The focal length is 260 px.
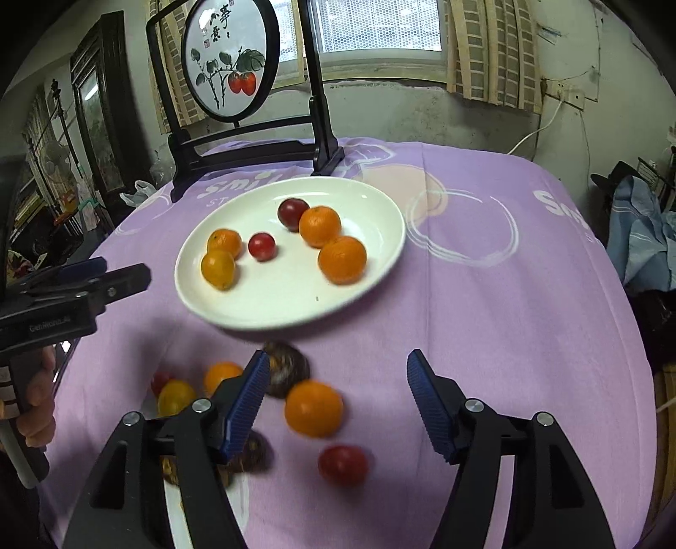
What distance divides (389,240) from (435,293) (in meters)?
0.071

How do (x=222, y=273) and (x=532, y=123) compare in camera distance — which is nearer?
(x=222, y=273)

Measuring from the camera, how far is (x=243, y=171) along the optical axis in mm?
472

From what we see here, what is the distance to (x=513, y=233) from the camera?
0.255 meters

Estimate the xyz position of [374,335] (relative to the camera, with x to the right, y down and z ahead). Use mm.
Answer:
(28, 39, 207)

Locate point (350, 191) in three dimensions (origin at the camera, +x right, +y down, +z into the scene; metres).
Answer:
(0.014, -0.125, 0.322)

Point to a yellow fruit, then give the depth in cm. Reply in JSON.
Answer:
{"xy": [175, 397], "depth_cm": 15.0}

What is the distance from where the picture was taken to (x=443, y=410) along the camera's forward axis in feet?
0.245

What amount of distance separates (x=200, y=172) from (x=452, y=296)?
0.559 metres

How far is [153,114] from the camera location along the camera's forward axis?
0.937 m

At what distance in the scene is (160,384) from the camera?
0.167 m

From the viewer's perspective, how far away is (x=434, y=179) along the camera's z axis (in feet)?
1.134

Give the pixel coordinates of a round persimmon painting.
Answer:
(230, 63)

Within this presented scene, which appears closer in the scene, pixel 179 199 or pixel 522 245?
pixel 522 245

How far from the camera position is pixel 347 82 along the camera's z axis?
758mm

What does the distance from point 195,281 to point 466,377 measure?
0.896ft

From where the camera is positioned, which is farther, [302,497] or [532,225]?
[532,225]

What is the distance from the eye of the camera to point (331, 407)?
145mm

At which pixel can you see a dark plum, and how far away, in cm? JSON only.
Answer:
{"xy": [292, 213], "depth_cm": 28.3}

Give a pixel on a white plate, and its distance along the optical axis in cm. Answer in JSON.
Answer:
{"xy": [372, 210], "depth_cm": 29.4}

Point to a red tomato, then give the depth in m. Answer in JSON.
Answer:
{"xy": [262, 246], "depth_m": 0.261}

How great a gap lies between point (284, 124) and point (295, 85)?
68.0cm
